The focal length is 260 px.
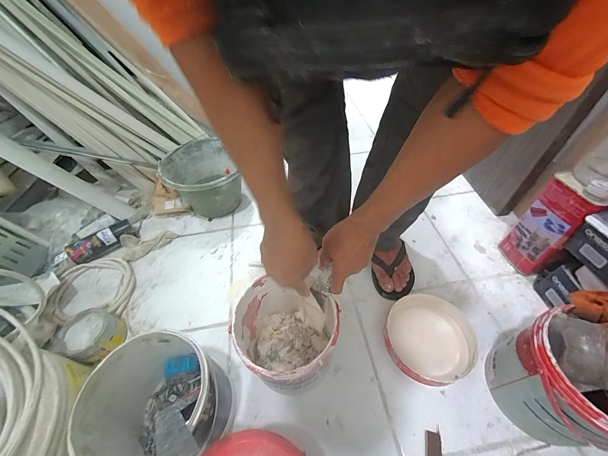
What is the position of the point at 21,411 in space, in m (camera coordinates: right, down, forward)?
(-0.424, 0.275, 0.386)

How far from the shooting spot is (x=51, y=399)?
1.329 ft

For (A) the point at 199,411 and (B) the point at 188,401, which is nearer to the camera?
(A) the point at 199,411

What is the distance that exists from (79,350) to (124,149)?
0.610m

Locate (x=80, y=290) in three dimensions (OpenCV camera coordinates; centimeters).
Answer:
(-59.5, 16.5, 68.5)

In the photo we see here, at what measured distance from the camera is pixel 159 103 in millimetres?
874

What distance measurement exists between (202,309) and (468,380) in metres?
0.604

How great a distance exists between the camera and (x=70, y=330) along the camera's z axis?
550 mm

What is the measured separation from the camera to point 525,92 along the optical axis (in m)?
0.205

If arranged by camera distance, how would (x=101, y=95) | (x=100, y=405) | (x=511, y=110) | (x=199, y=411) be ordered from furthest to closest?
(x=101, y=95), (x=100, y=405), (x=199, y=411), (x=511, y=110)

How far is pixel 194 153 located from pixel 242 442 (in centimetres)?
77.6

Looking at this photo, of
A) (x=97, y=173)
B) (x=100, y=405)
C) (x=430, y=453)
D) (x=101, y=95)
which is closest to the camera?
(x=100, y=405)

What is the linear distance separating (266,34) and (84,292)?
806 mm

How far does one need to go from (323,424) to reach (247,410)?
0.147 meters

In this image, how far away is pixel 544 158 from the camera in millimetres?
626

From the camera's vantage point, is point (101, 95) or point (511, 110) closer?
point (511, 110)

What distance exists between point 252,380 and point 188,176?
2.055 feet

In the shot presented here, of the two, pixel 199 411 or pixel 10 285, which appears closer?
pixel 199 411

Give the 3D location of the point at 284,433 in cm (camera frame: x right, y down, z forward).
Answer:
(-3.6, 37.7, 47.3)

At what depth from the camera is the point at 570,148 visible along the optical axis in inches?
25.12

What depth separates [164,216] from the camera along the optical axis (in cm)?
85.3

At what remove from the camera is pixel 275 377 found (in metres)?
0.376

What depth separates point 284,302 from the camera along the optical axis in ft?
1.899
